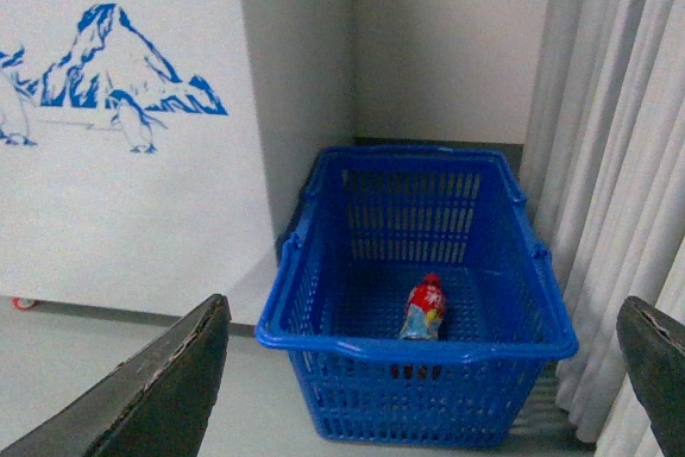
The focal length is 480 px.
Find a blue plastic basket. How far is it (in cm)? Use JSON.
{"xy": [393, 216], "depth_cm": 90.1}
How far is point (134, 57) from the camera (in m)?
0.511
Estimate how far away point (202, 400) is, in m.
0.088
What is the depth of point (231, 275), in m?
0.657
